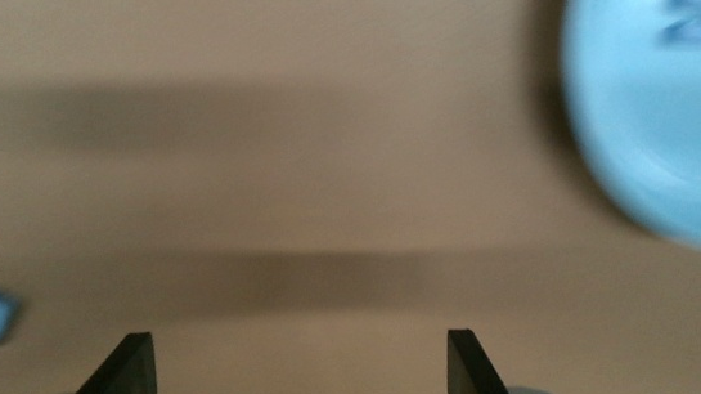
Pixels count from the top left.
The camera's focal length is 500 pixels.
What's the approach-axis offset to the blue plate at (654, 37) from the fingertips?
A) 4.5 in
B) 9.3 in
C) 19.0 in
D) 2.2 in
D) 2.2 in
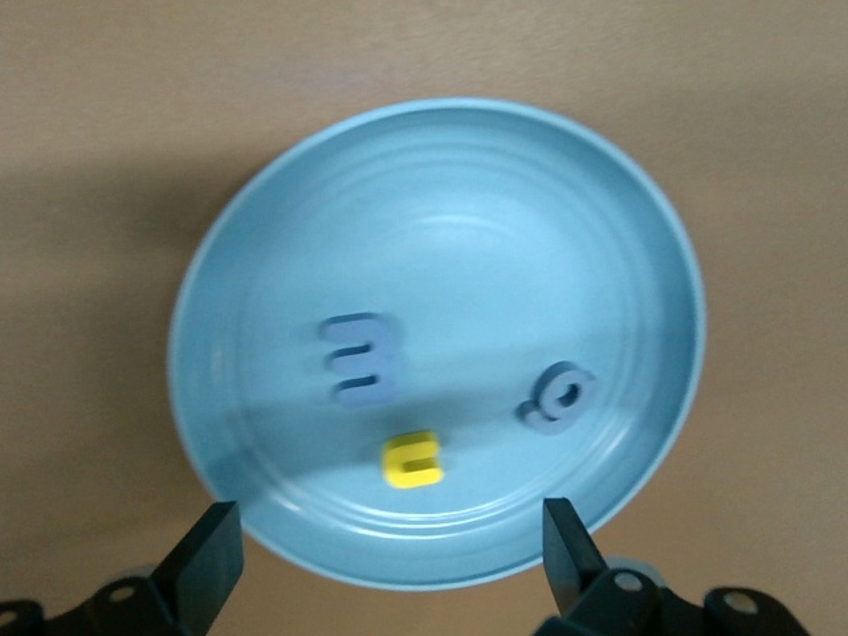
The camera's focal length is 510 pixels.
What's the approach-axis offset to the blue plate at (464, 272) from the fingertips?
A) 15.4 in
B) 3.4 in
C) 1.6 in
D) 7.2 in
C) 1.6 in
